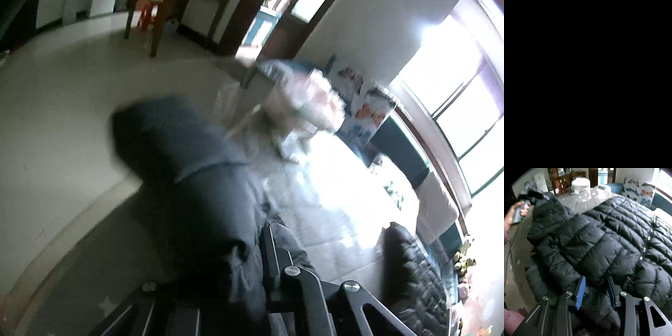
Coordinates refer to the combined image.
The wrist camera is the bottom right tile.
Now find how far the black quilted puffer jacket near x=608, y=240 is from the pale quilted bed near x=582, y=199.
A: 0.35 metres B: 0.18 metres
A: 0.35 metres
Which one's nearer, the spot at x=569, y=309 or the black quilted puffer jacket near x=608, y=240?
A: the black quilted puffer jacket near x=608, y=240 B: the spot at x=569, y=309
B: the spot at x=569, y=309
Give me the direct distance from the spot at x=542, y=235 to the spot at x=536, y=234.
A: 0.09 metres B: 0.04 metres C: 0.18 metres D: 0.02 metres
D: 0.02 metres
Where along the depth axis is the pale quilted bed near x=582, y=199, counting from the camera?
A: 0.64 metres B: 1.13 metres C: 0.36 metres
C: 0.36 metres
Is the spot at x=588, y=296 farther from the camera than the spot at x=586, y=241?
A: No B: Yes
A: No
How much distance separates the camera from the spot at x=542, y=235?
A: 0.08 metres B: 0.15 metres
B: 0.15 metres
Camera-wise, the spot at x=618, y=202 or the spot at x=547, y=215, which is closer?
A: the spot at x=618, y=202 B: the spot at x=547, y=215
B: the spot at x=547, y=215
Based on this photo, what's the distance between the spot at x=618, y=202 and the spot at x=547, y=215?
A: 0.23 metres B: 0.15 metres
A: 0.23 metres
